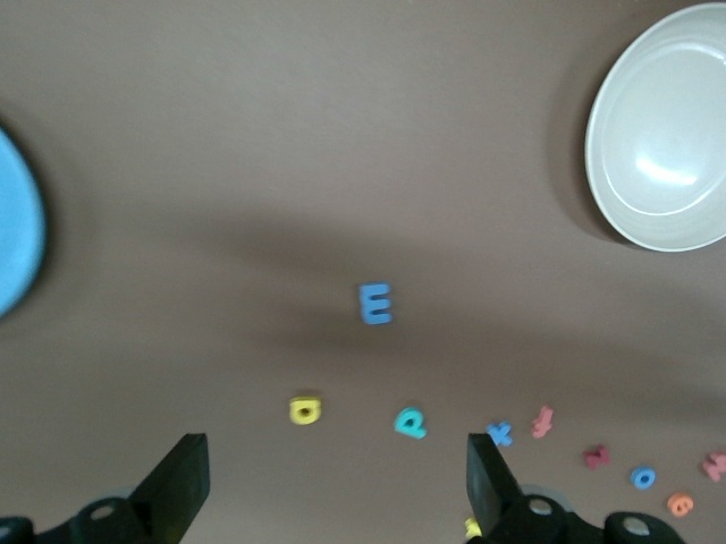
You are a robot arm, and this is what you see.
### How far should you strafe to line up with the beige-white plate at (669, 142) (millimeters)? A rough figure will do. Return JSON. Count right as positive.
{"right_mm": 281}

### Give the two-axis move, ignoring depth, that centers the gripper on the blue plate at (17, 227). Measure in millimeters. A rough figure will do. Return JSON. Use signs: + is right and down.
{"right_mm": -249, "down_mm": -85}

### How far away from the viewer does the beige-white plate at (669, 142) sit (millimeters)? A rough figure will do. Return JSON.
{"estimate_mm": 389}

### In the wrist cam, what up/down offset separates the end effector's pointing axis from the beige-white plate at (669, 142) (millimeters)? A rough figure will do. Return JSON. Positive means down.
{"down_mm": -162}

